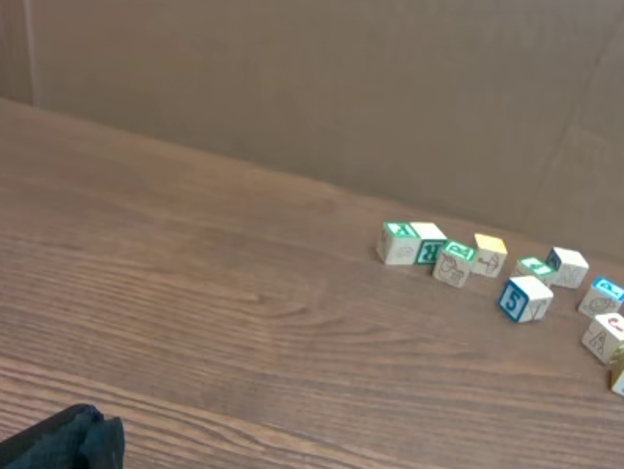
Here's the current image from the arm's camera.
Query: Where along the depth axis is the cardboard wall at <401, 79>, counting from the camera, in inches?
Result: 22.5 in
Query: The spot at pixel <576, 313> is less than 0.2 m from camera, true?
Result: Nope
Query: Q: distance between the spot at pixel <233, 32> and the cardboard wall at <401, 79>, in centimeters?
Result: 19.8 cm
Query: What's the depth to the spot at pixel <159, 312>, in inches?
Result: 14.5 in
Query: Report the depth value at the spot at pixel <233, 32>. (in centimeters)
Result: 59.6 cm
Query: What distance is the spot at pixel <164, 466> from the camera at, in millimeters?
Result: 265 mm
